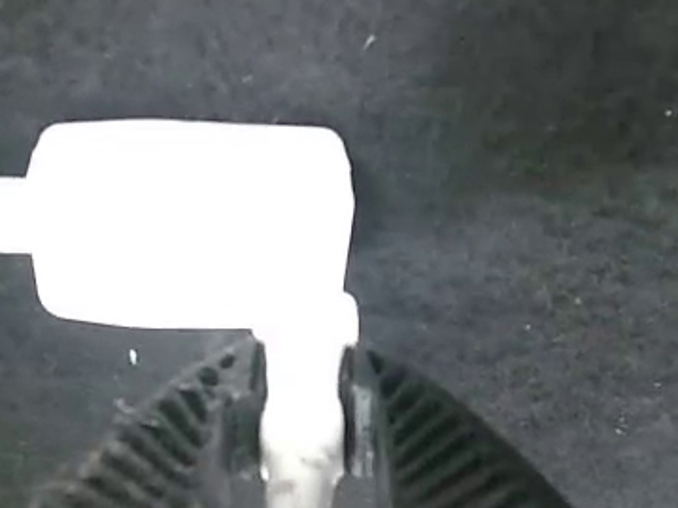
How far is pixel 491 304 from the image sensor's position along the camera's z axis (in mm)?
165

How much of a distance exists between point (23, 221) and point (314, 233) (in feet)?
0.155

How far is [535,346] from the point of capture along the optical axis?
17.2cm

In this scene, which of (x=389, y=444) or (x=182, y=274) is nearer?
(x=389, y=444)

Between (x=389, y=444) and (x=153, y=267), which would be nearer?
(x=389, y=444)

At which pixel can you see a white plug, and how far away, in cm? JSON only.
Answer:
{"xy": [305, 450], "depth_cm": 12.5}

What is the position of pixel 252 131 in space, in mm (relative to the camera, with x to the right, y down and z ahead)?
(-14, -19, 134)

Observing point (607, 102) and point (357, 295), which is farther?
point (357, 295)

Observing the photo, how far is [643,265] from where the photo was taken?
6.26 inches

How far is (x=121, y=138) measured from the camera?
0.440 ft

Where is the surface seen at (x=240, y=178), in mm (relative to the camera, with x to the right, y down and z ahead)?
(-15, -11, 128)

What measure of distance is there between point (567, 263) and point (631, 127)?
0.097ft

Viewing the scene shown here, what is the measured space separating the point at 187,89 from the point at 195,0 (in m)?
0.015

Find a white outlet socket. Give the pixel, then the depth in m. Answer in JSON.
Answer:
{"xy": [191, 223], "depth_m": 0.131}

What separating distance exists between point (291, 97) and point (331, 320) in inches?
1.40

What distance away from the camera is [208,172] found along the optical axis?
0.130m

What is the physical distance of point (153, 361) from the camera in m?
0.172

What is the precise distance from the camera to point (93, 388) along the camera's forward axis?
177mm

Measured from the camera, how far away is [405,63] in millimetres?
131
